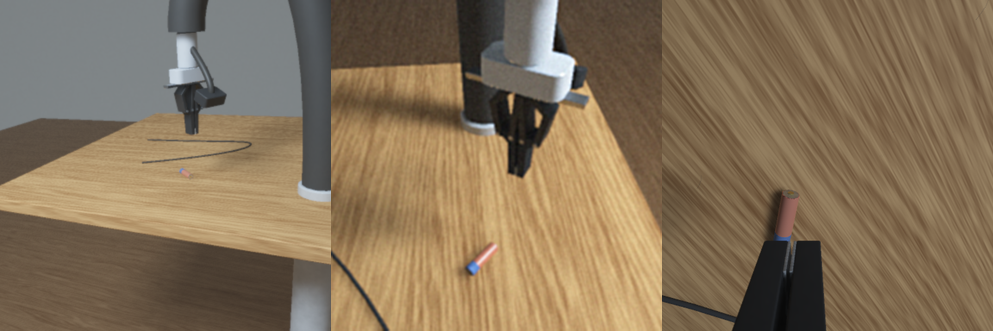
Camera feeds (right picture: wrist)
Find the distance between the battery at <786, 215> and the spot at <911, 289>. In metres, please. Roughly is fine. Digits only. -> 0.15
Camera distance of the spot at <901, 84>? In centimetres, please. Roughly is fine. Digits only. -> 19
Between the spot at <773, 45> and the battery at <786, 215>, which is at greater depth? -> battery at <786, 215>
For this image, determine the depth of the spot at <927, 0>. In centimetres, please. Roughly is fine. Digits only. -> 17
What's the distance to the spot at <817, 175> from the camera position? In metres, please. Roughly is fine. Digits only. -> 0.22
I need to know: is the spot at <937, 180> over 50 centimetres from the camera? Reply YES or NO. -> NO
